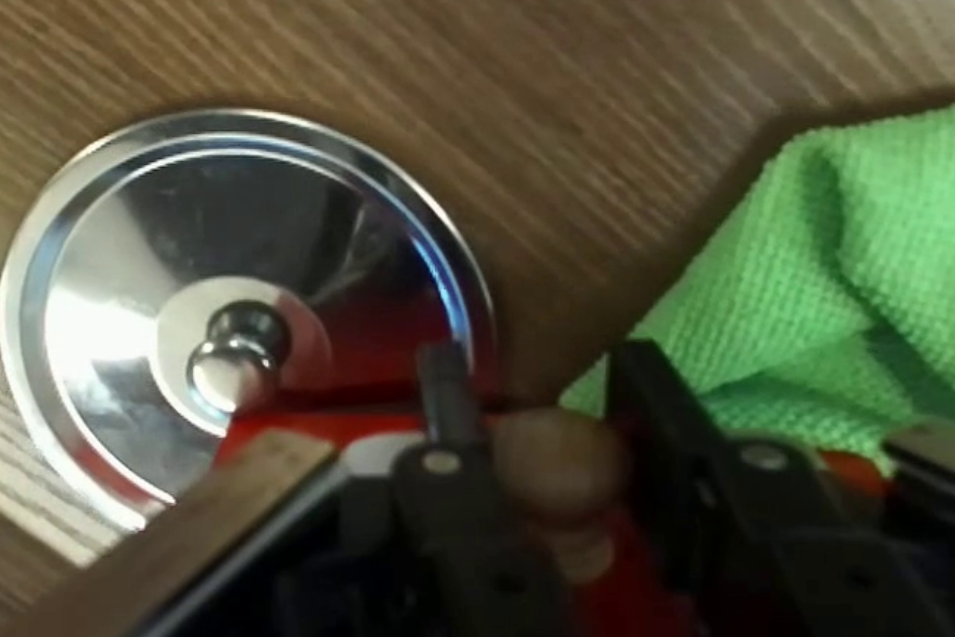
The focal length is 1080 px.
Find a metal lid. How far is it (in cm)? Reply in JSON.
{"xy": [242, 270], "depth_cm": 20.8}
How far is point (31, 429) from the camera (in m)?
0.228
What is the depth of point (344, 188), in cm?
20.0
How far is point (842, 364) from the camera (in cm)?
19.0
